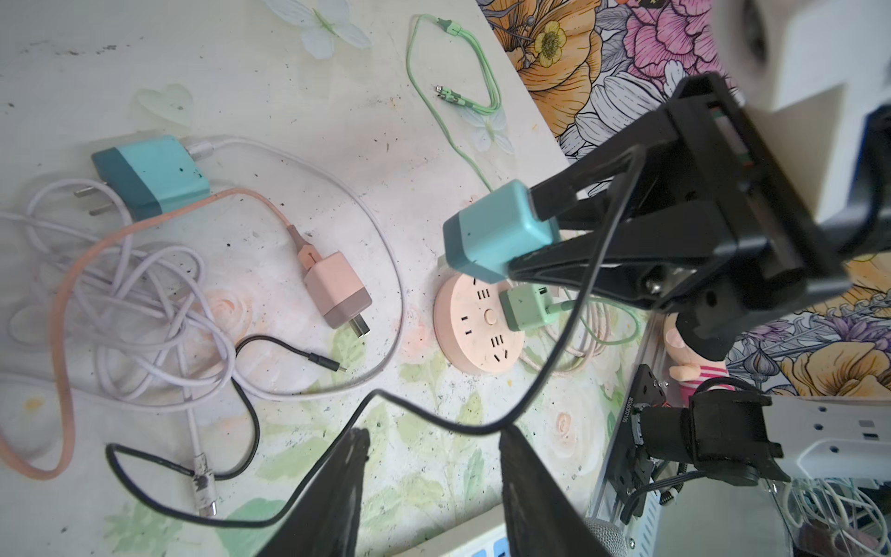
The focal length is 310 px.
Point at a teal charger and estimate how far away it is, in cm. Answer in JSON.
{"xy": [493, 230], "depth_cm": 13.8}
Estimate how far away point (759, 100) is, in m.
0.08
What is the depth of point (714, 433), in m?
0.35
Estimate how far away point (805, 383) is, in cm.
56.8
